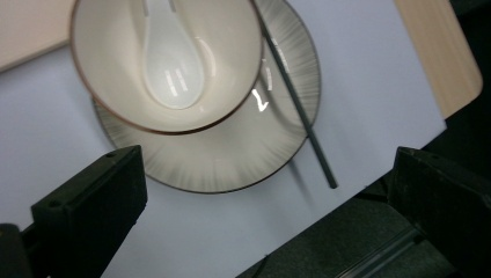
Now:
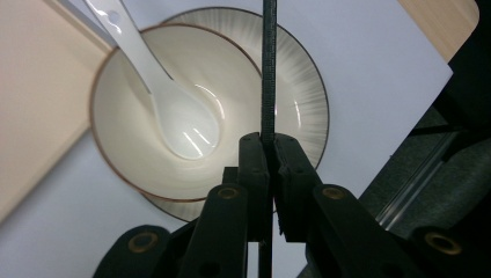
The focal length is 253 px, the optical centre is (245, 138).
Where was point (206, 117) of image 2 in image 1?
[194, 68]
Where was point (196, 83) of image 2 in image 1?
[197, 36]
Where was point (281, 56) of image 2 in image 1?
[289, 43]
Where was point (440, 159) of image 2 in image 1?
[412, 239]
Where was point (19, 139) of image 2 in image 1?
out of view
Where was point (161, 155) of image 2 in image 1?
[134, 89]
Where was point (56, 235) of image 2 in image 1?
out of view
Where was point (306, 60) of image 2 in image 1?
[311, 54]
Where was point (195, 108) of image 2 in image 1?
[186, 53]
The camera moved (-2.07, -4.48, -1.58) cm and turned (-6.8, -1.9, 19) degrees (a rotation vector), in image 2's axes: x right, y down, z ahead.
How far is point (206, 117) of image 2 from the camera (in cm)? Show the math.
Same point in image 1: (194, 68)
Lens distortion: small
Corrected for the turn = (194, 68) rotated by (6.8, 1.9, -19) degrees = (175, 56)
Shift in y = 56 - 117 = -61 px
Pixels from centre = 56 - 138 = -82 px
Depth = (focal length · move down - pixels from centre · move ahead) / shift = (253 · (-4.48) - (-82) · (-1.58)) / (-61) = (-1133.44 - 129.56) / (-61) = -1263 / (-61) = 20.7 cm
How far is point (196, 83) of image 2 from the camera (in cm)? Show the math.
Same point in image 1: (197, 36)
Lens distortion: small
Corrected for the turn = (197, 36) rotated by (6.8, 1.9, -19) degrees = (166, 22)
Shift in y = 22 - 83 = -61 px
Pixels from centre = 22 - 138 = -116 px
Depth = (focal length · move down - pixels from centre · move ahead) / shift = (253 · (-4.48) - (-116) · (-1.58)) / (-61) = (-1133.44 - 183.28) / (-61) = -1316.72 / (-61) = 21.6 cm
